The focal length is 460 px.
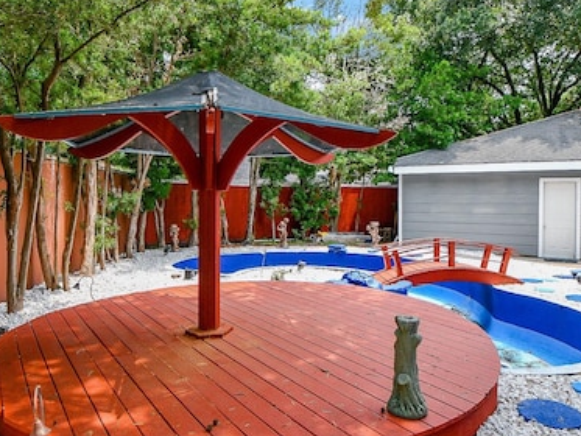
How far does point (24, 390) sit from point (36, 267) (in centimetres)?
489

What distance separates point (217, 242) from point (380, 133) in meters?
1.71

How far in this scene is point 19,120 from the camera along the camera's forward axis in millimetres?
3385

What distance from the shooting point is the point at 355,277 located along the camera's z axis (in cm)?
823

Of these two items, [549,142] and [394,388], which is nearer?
[394,388]

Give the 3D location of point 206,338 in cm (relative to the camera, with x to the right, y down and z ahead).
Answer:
(-76, 107, 416)

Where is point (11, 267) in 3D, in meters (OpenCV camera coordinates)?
(-3.49, 0.61, 5.73)

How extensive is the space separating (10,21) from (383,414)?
15.0ft

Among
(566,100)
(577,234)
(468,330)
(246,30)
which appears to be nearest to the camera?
(468,330)

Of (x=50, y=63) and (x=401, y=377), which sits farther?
(x=50, y=63)

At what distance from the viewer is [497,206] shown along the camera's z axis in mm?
12350

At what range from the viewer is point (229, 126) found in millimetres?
5024

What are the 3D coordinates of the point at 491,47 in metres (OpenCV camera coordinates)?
(7.34, -6.27, 16.86)

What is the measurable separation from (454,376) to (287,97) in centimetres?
858

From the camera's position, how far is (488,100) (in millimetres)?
16511

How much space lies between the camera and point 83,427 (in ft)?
8.69

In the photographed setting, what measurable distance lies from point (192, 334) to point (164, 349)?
1.18 feet

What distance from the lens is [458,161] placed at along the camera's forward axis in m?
12.6

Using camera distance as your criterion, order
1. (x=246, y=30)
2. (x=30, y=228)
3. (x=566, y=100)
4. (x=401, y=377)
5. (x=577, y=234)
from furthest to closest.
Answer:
(x=566, y=100), (x=577, y=234), (x=246, y=30), (x=30, y=228), (x=401, y=377)

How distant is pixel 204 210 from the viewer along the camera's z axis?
3.97 meters

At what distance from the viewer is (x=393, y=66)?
15853mm

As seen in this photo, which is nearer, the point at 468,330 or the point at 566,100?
the point at 468,330

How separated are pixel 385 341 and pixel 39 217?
193 inches
